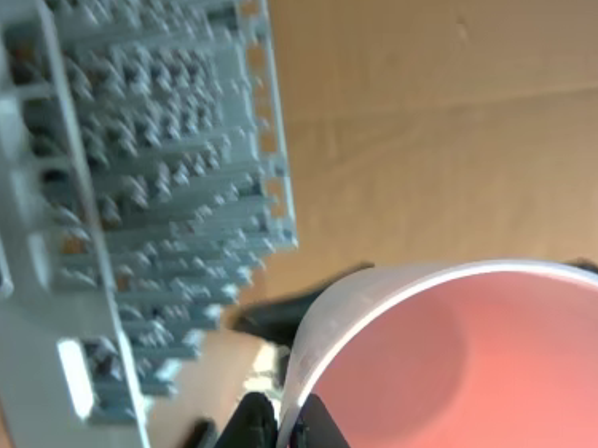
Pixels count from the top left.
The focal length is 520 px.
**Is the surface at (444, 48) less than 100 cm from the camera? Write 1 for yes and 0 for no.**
1

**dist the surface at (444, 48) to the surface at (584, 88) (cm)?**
22.0 cm

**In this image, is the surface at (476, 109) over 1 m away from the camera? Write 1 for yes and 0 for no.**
0

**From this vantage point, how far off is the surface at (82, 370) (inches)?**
12.9 in

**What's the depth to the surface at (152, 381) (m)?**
0.391 m

